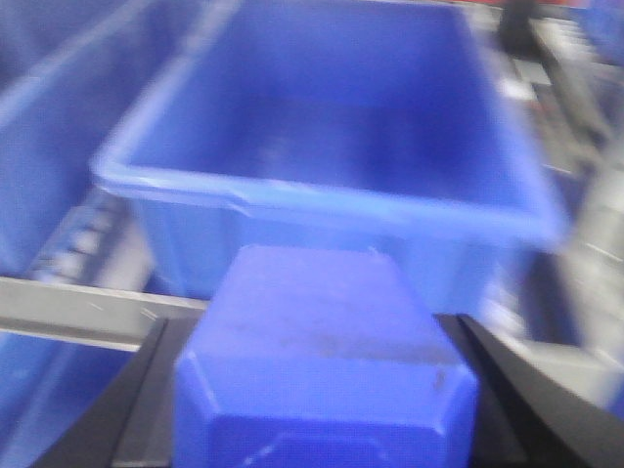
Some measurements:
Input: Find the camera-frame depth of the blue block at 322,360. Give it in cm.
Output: 7.2 cm
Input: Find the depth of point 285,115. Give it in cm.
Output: 76.9 cm
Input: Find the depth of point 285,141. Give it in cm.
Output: 71.7 cm
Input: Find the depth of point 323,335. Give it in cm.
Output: 7.9 cm
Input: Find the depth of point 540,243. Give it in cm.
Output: 37.2 cm
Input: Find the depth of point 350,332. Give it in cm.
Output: 8.0 cm
